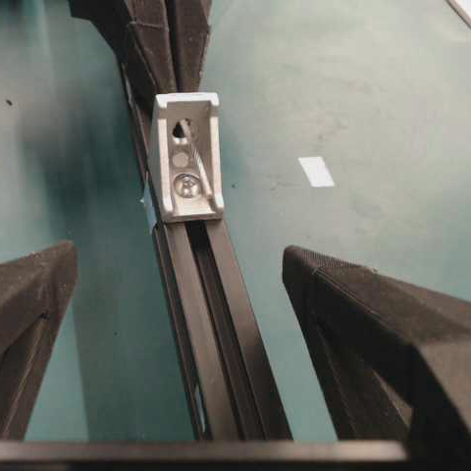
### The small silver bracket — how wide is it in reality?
2.3 cm

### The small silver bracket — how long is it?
3.7 cm

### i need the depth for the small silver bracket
19.6 cm

